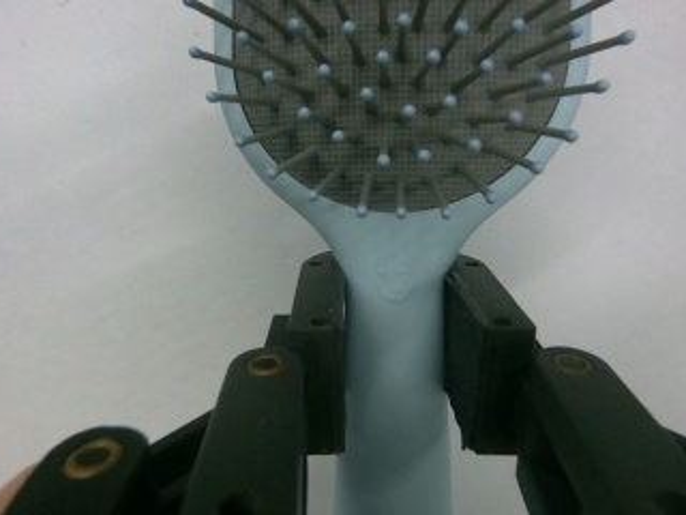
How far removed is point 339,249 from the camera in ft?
0.293

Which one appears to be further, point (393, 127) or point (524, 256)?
point (524, 256)

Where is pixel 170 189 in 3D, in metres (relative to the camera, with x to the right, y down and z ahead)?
(-0.061, -0.024, 0.165)

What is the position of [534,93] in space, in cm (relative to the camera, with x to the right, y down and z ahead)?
(3.3, -2.8, 7.8)

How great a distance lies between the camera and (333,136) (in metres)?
0.081

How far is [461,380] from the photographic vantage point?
0.269 ft

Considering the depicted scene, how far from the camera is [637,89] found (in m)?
0.168

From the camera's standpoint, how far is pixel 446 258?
3.48 inches

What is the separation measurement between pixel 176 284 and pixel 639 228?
161 mm

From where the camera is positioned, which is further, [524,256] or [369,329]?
[524,256]

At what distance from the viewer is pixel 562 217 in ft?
0.527

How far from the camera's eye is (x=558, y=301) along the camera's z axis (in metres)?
0.156

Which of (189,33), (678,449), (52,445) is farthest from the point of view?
(189,33)

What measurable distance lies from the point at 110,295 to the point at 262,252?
0.053 metres

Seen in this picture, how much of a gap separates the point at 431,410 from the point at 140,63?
16.1cm

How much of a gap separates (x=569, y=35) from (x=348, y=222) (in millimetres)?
48

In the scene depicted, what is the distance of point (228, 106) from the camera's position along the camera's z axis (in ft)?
0.276

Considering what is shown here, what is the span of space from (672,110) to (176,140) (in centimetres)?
18.0

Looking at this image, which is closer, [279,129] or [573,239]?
[279,129]

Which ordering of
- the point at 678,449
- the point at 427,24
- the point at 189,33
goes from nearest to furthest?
the point at 678,449
the point at 427,24
the point at 189,33

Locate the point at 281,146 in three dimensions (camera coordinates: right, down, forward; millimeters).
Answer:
(-11, -20, 85)

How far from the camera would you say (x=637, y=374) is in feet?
0.496
